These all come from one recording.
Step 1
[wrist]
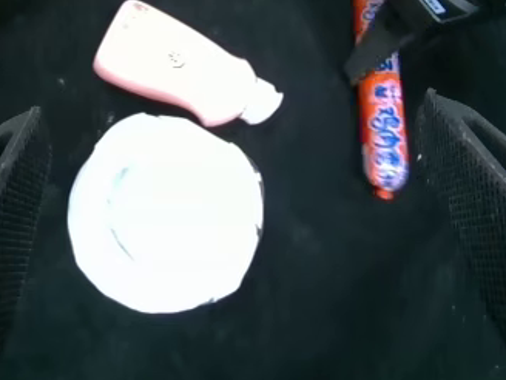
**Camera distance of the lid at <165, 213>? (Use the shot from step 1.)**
10.0 inches.

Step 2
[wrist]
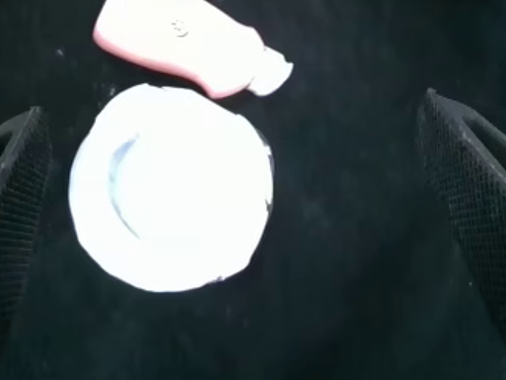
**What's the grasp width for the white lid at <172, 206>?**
3.9 inches.

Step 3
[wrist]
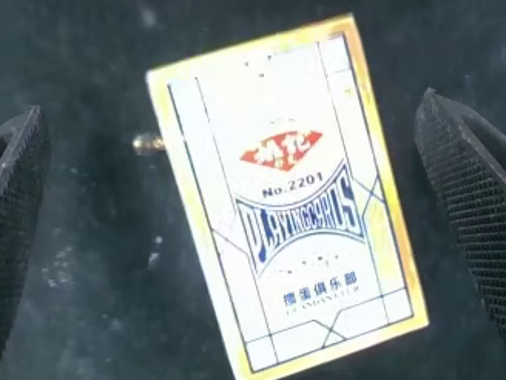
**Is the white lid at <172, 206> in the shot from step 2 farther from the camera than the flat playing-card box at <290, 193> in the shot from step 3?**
Yes.

